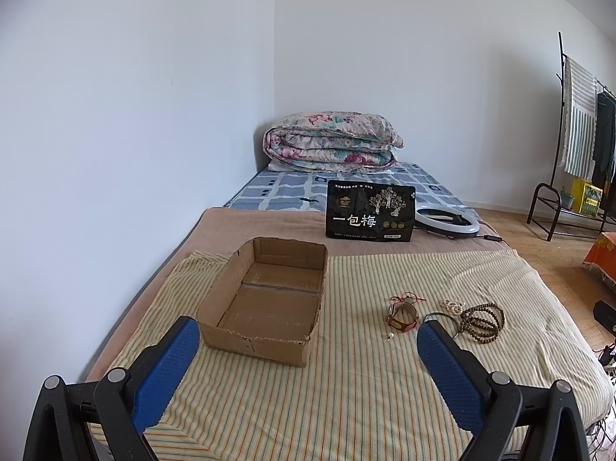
Is the cardboard box at 260,308 too wide to fit in the gripper, which opens to 30cm?
[1] No
[2] Yes
[1] No
The cardboard box at 260,308 is fixed. To meet it, should the striped cloth at 339,422 go farther from the camera or closer to the camera? Choose one of those two.
[1] farther
[2] closer
[1] farther
Down or up in the picture: which way must the cardboard box at 260,308 go to end up at the striped cloth at 339,422?
[1] down
[2] up
[1] down
